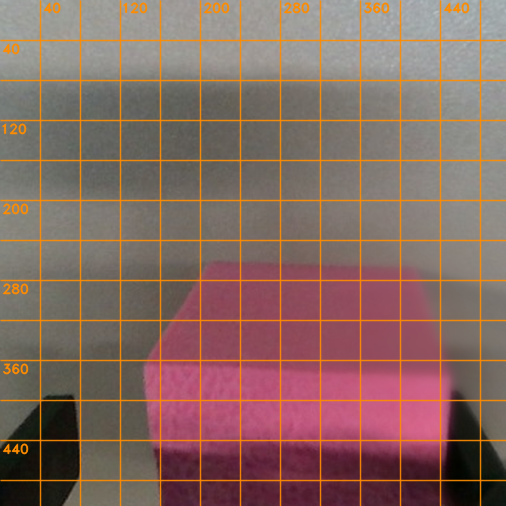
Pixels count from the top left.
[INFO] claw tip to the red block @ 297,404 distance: 2 inches
